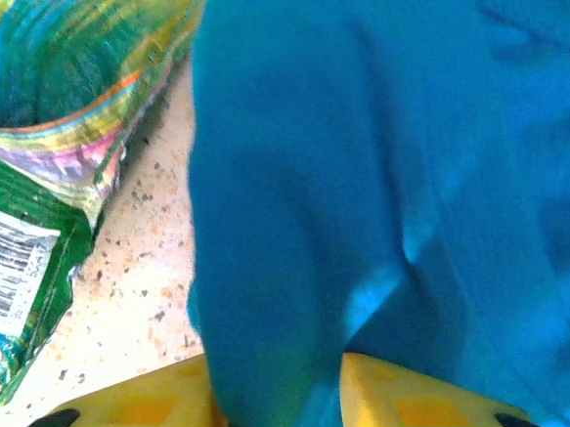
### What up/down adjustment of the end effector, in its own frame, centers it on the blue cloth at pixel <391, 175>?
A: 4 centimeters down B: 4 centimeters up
B

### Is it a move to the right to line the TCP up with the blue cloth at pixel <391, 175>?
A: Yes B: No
A

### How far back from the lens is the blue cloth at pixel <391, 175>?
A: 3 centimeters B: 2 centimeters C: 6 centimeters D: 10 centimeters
D

